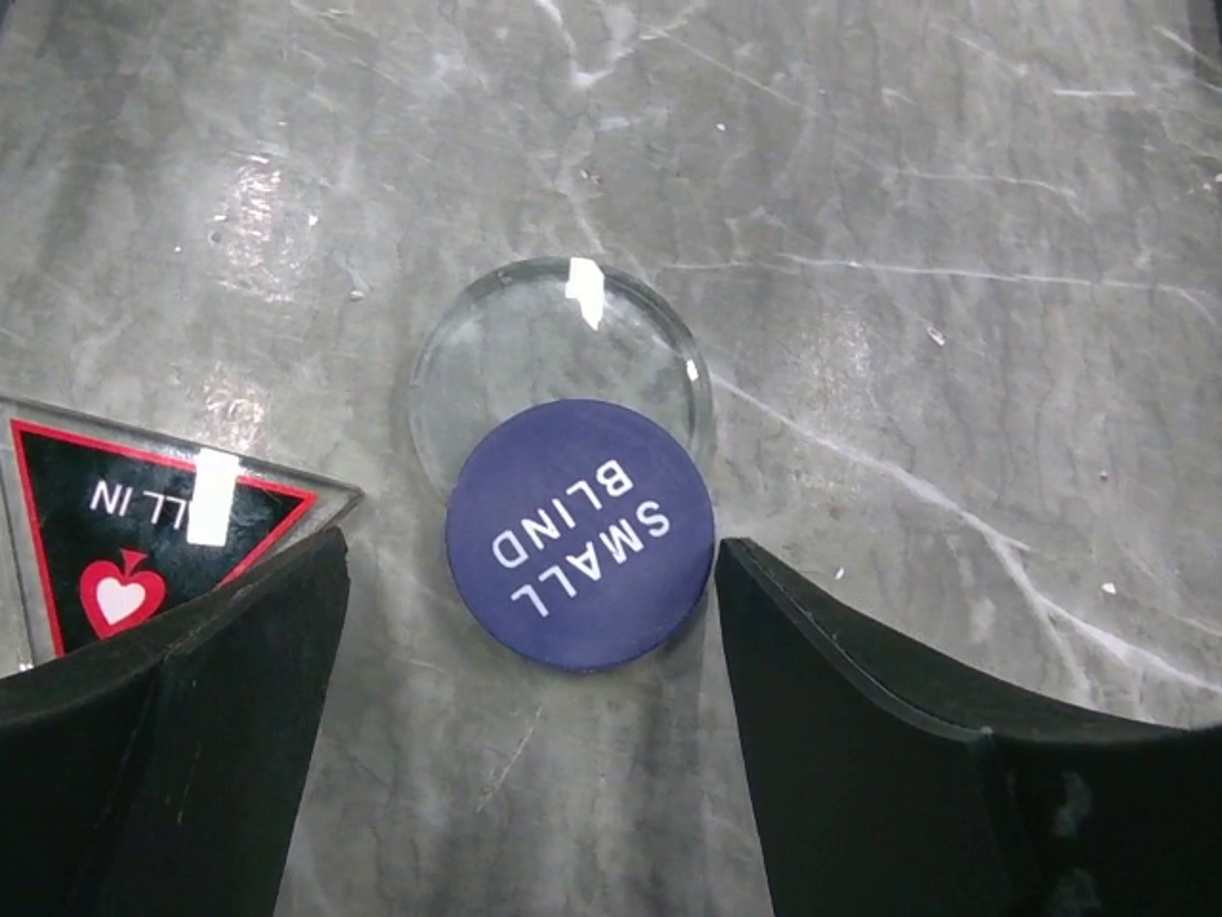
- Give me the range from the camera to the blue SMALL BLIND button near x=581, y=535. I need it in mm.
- It's 144 mm away.
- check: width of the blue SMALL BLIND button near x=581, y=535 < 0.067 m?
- Yes.
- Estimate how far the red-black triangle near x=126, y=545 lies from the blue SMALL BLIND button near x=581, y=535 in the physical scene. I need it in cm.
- About 8.1 cm, straight-line.
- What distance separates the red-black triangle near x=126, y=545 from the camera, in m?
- It's 0.146 m away.
